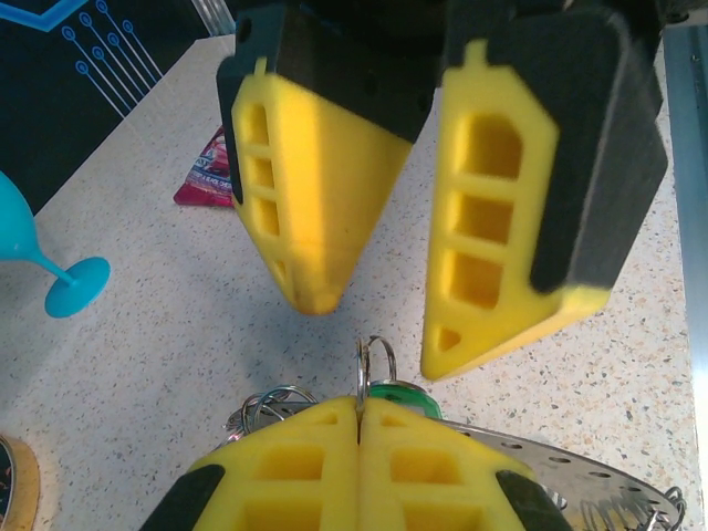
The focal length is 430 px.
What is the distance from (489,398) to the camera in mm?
263

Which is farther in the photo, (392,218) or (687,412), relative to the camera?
(392,218)

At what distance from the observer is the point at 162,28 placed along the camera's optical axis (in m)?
0.711

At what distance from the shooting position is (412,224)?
0.365 m

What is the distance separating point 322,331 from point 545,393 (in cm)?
15.9

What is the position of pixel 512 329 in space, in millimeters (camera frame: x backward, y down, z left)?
(-73, 11, -27)

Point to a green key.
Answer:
[401,392]

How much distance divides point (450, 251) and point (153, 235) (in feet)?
1.482

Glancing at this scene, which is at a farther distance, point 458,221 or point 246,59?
point 246,59

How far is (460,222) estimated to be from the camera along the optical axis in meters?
0.075

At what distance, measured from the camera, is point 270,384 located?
314mm

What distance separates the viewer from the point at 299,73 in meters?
0.101

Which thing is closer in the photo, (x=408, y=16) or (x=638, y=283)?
(x=408, y=16)

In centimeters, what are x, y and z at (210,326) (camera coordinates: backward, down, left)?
(-36.3, 5.2, 12.1)

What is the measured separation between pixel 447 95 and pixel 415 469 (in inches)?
2.45

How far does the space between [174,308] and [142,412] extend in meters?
0.095

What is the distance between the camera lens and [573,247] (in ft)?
0.204

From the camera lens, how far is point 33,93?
1.809ft
